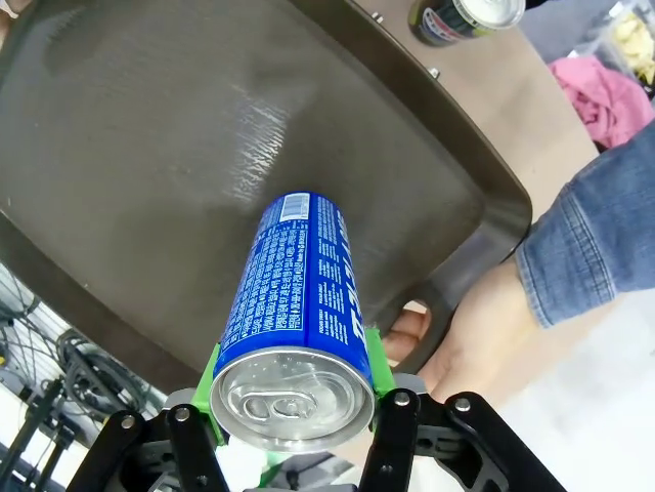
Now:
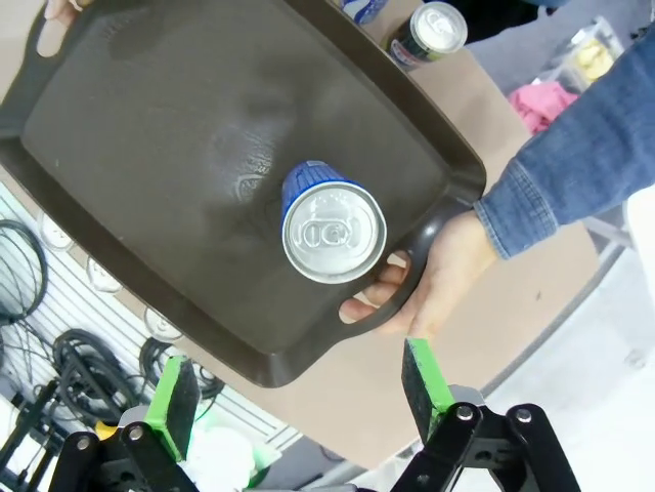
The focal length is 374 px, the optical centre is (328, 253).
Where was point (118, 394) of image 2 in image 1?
[124, 391]
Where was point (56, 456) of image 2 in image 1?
[66, 450]
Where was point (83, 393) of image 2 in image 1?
[89, 390]
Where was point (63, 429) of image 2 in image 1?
[74, 423]
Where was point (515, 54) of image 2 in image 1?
[550, 24]
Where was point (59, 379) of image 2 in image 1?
[64, 377]
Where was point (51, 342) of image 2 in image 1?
[54, 339]
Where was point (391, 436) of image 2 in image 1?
hidden
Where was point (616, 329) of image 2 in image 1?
[643, 319]
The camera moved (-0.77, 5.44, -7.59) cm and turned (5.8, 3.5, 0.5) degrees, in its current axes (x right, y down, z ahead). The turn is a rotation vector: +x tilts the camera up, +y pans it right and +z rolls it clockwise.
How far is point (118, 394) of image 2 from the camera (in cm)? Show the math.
Match in image 1: (124, 391)
Lens distortion: too large to triangulate
Depth: about 69.1 cm
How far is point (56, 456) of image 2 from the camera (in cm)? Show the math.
Match in image 1: (66, 450)
Lens distortion: too large to triangulate
Depth: about 66.8 cm
